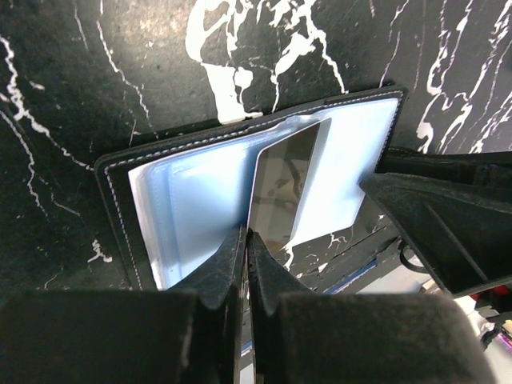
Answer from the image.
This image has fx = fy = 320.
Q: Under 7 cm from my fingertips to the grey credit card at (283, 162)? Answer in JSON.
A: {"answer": true}
